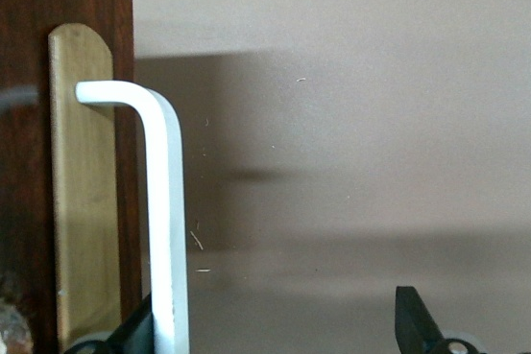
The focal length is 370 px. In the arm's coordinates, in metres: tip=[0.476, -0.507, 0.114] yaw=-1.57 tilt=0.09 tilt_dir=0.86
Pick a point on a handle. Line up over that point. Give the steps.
Handle: at (160, 124)
Where the gripper would land: (307, 230)
Error right in the image ≈ -0.037 m
Error up in the image ≈ 0.074 m
Image right, in the arm's axes = (cos(yaw), sin(yaw)) = (cos(-1.57), sin(-1.57)) = (0.001, -1.000)
Image up, in the arm's axes = (-sin(yaw), cos(yaw)) = (1.000, 0.001)
Move = error right × image right + error up × image up = -0.037 × (0.001, -1.000) + 0.074 × (1.000, 0.001) = (0.074, 0.037) m
New position = tip + move = (0.476, -0.507) + (0.074, 0.037) = (0.550, -0.470) m
Length of the move = √(0.074² + 0.037²) = 0.083 m
Already lined up (within 0.02 m)? 0.083 ≥ 0.02, so no
